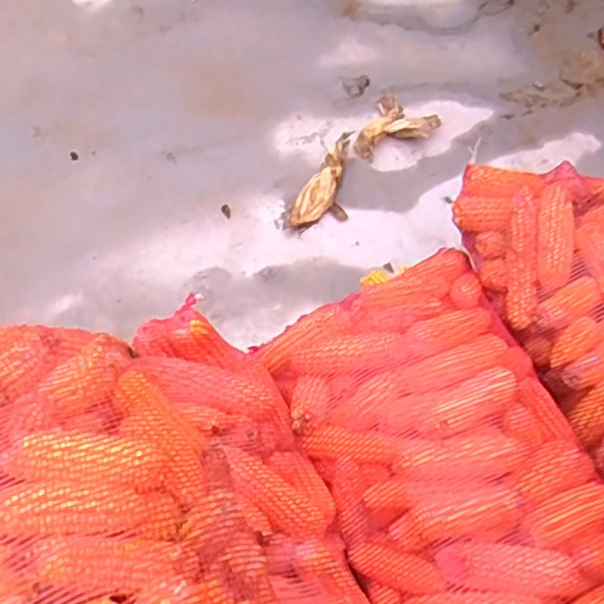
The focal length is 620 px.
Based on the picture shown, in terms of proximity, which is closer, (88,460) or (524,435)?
(88,460)

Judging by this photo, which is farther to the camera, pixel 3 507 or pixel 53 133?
pixel 53 133

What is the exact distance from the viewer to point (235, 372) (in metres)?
0.841

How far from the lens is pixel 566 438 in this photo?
0.852m

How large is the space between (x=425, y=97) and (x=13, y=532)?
60.71 inches

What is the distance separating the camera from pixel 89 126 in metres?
1.751

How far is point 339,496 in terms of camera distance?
2.734ft

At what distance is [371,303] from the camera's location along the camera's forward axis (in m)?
0.927

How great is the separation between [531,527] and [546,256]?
37.4cm

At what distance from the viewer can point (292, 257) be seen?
156.7 cm

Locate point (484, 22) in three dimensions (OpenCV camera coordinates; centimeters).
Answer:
(54.6, -83.6, 186.5)

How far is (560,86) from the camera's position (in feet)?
5.727

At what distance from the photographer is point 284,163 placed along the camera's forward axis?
168.7 centimetres

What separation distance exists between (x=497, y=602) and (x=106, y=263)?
3.888 feet

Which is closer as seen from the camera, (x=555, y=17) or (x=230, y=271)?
(x=230, y=271)

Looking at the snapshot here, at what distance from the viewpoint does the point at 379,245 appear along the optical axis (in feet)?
5.239

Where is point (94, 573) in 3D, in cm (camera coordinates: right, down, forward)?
(-16.5, 21.6, 49.6)

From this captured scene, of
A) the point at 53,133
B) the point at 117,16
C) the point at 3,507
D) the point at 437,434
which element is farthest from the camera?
the point at 117,16

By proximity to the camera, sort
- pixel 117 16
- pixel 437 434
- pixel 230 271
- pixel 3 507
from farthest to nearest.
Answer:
pixel 117 16
pixel 230 271
pixel 437 434
pixel 3 507

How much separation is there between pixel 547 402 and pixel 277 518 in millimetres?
396

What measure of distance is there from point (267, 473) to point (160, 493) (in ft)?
0.703

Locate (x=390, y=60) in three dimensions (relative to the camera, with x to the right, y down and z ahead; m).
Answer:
(0.263, -0.719, 1.856)

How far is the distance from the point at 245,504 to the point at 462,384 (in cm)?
31.5
